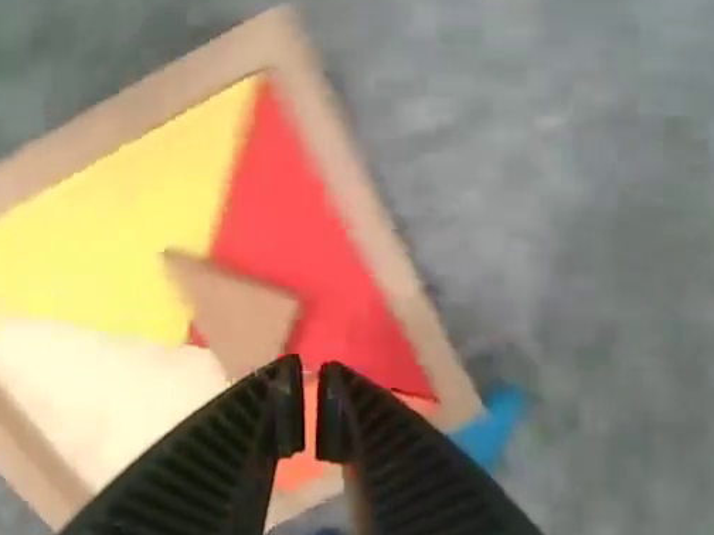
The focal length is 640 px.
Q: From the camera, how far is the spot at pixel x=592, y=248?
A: 18.6 centimeters.
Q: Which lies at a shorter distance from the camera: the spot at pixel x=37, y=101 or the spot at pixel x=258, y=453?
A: The spot at pixel x=258, y=453.
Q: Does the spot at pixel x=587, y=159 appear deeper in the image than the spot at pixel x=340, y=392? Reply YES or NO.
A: YES.
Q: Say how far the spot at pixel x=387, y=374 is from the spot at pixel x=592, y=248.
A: 6.9 centimeters.
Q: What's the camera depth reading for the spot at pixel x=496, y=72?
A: 16.5 centimeters.
